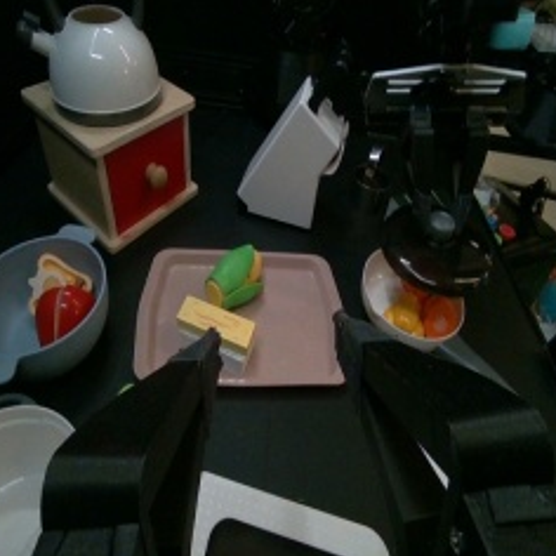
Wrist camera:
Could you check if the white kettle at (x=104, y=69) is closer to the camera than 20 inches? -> Yes
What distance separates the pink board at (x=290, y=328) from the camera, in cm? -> I'd say 43.5 centimetres.
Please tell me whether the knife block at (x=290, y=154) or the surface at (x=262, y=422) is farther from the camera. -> the knife block at (x=290, y=154)
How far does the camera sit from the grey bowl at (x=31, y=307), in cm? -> The grey bowl at (x=31, y=307) sits about 37.4 centimetres away.
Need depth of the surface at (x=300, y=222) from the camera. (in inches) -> It's 21.0 inches away.
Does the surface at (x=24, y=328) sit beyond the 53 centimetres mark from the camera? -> No
